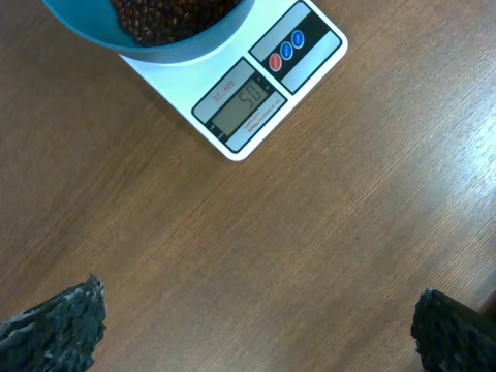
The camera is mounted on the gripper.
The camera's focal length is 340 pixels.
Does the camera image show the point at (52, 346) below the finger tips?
yes
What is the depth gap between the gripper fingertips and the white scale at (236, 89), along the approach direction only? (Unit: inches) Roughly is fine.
~9 in
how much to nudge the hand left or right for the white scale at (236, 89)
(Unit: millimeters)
25 mm left
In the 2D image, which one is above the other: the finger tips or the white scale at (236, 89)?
the white scale at (236, 89)
